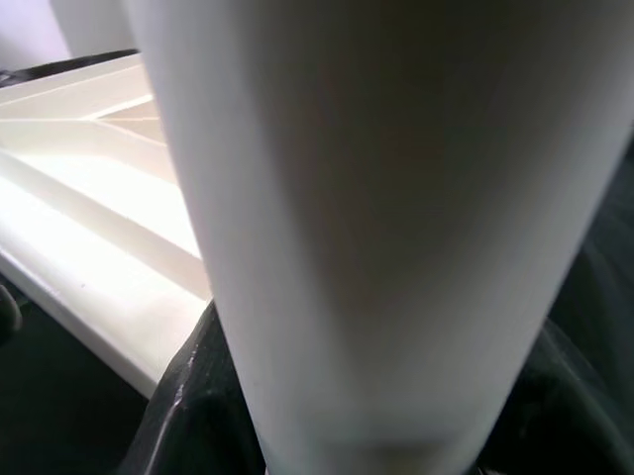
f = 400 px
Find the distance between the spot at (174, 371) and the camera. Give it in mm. 62 millimetres
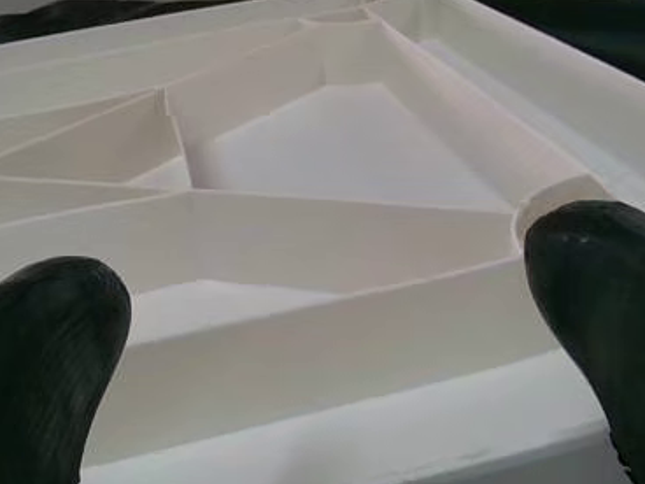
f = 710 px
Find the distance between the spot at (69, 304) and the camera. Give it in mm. 82 millimetres
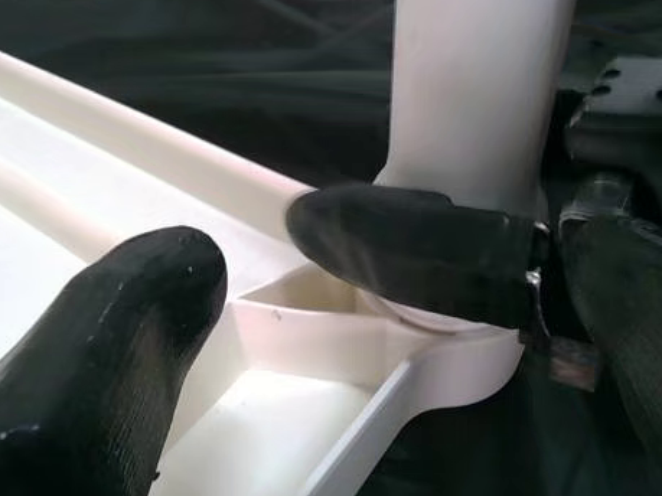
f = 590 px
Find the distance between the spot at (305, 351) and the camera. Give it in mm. 153 millimetres
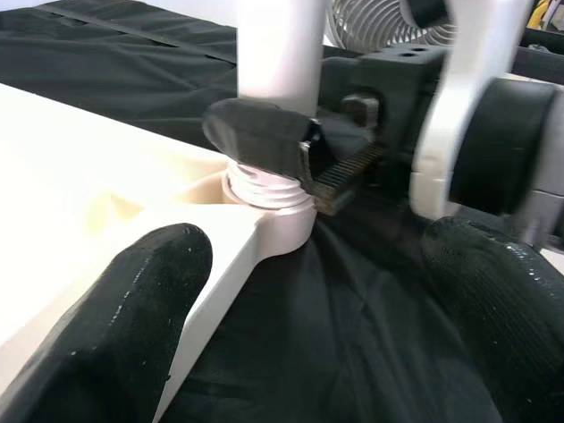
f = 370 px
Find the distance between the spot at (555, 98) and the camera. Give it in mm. 98 millimetres
